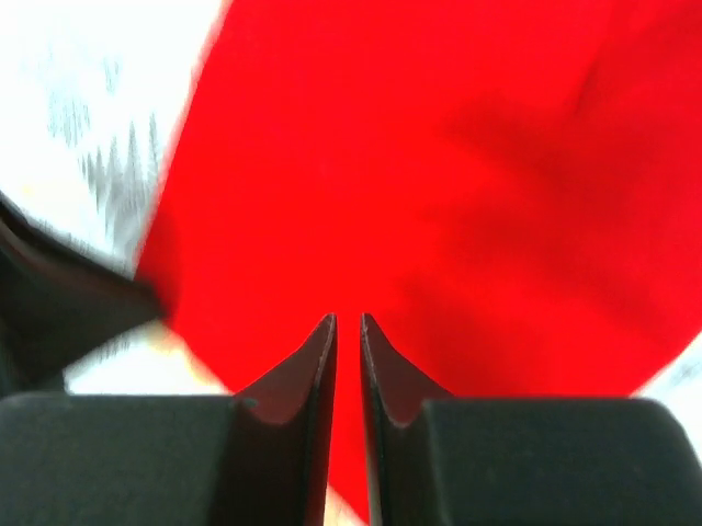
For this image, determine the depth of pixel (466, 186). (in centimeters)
18.2cm.
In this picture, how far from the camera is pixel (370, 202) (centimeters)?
Depth: 20.4cm.
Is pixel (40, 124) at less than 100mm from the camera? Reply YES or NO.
NO.
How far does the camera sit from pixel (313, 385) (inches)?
Around 3.4in.
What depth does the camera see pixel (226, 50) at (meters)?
Roughly 0.233m.
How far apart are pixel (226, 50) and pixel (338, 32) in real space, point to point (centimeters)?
About 7.0cm.
